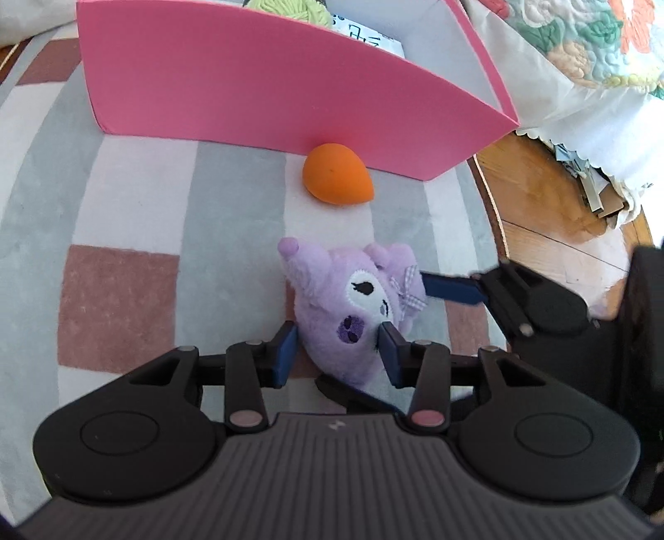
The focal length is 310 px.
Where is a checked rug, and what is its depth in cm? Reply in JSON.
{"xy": [124, 207], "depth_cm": 15.5}
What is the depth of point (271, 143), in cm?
20.7
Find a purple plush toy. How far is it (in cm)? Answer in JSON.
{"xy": [353, 290], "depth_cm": 14.7}
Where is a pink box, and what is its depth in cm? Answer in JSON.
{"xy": [270, 83], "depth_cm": 14.9}
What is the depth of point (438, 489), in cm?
4.1
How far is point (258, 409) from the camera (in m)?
0.066
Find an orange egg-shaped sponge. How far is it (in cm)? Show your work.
Pixel: (336, 175)
Edges: (301, 178), (368, 171)
Size in pixels = √((368 - 301)² + (178 - 171)²) = 67 px
Real size ≈ 4.6 cm
Depth = focal length · real size / size in pixels = 310 · 4.6 / 67 = 21.3 cm
